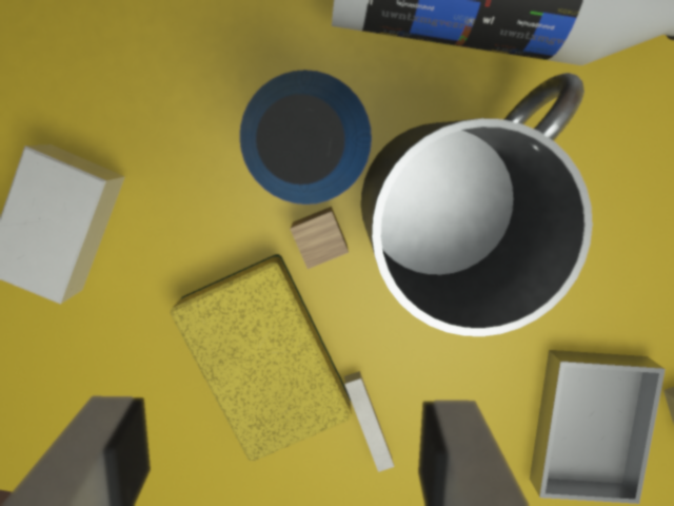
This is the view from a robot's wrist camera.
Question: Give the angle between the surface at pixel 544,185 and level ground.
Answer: 90°

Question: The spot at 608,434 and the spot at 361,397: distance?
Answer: 15.6 cm

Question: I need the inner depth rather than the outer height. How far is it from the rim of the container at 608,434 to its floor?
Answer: 1.7 cm

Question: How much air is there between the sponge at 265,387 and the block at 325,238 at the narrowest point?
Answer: 1.3 cm

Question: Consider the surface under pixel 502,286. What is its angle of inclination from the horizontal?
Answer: 90°

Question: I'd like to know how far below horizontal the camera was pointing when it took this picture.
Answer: 79°

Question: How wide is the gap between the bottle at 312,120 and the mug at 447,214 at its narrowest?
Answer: 0.9 cm

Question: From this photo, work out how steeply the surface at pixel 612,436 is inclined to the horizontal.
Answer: 0°

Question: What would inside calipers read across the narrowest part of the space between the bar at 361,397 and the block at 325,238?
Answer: 7.5 cm

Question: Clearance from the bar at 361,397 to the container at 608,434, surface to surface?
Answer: 8.8 cm

